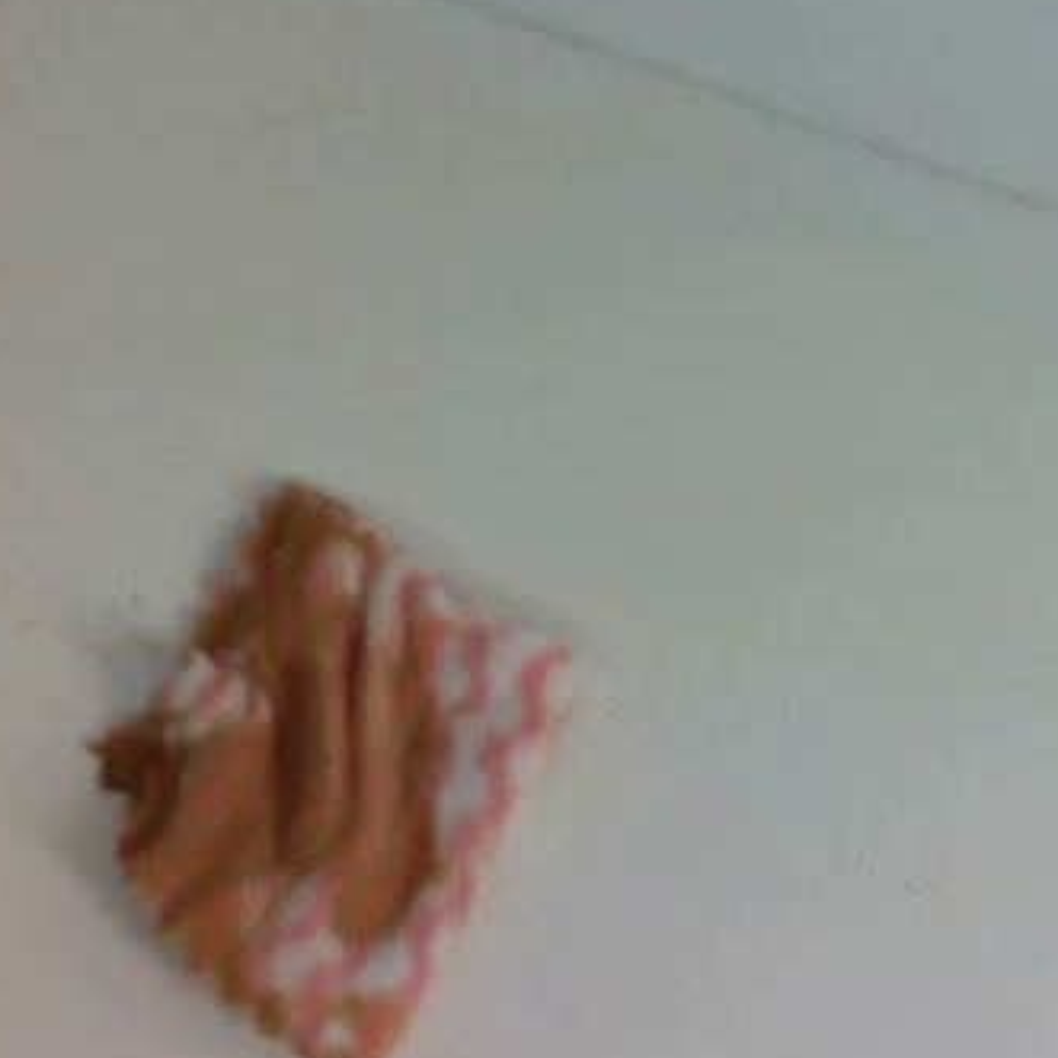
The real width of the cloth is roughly eight centimetres.
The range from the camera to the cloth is forty-four centimetres.
